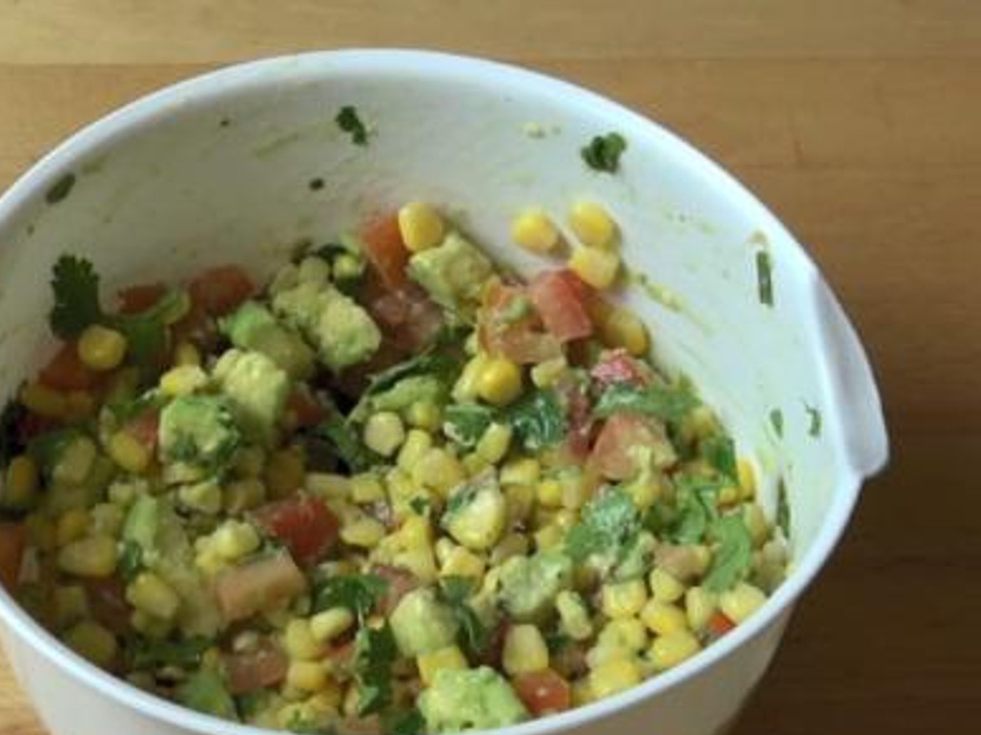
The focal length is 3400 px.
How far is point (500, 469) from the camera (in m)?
0.723
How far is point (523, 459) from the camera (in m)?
0.726
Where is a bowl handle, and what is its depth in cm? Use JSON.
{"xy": [852, 386], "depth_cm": 66.4}
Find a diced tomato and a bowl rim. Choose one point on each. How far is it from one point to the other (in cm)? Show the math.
Diced tomato: at (259, 586), depth ≈ 69.4 cm
Bowl rim: at (277, 76), depth ≈ 72.1 cm
Difference across the image ≈ 10.7 cm
Depth difference = 72.1 − 69.4 = 2.7 cm
Straight-line distance = √(difference across the image² + depth difference²) = √(10.7² + 2.7²) = 11.0 cm
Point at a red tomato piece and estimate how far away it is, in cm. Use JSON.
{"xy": [301, 526], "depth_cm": 70.9}
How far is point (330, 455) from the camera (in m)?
0.733
